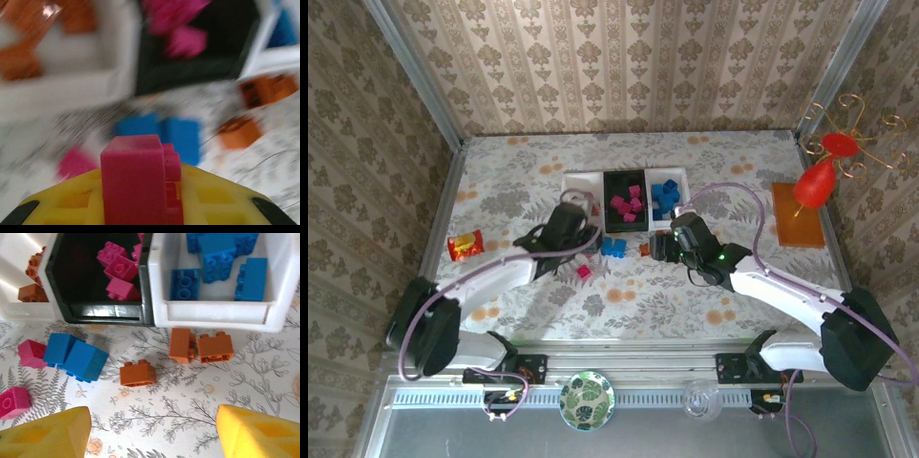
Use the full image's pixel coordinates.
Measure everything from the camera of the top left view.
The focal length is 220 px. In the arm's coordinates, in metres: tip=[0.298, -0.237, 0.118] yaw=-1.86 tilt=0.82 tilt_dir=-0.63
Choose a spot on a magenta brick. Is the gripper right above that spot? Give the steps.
Magenta brick: at (134, 173)
Spot straight below the gripper: (105, 170)
Offset right in the image: about -0.014 m (measured in the arm's xy plane; from this camera angle, the point appears right of the landing spot)
Offset up in the image: about 0.002 m
Image right, in the arm's axes = (cos(yaw), sin(yaw)) = (cos(-1.86), sin(-1.86)) = (-0.285, -0.958)
Image up, in the arm's axes = (-sin(yaw), cos(yaw)) = (0.958, -0.285)
Move = offset right * image right + offset up * image up = -0.014 * (-0.285, -0.958) + 0.002 * (0.958, -0.285) = (0.006, 0.013) m
New position = tip + move = (0.298, -0.237) + (0.006, 0.013) = (0.304, -0.224) m
Length of the move = sqrt(0.006^2 + 0.013^2) = 0.014 m
Lined up (within 0.02 m)? 0.014 < 0.02, so yes
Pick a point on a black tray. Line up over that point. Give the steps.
Black tray: at (182, 71)
Spot straight below the gripper: (105, 170)
Offset right in the image: about 0.057 m
Offset up in the image: about 0.082 m
Image right, in the arm's axes = (cos(yaw), sin(yaw)) = (cos(-1.86), sin(-1.86)) = (-0.285, -0.958)
Image up, in the arm's axes = (-sin(yaw), cos(yaw)) = (0.958, -0.285)
Move = offset right * image right + offset up * image up = 0.057 * (-0.285, -0.958) + 0.082 * (0.958, -0.285) = (0.062, -0.078) m
New position = tip + move = (0.298, -0.237) + (0.062, -0.078) = (0.360, -0.315) m
Length of the move = sqrt(0.062^2 + (-0.078)^2) = 0.100 m
Lined up to begin with (within 0.02 m)? 0.100 >= 0.02, so no
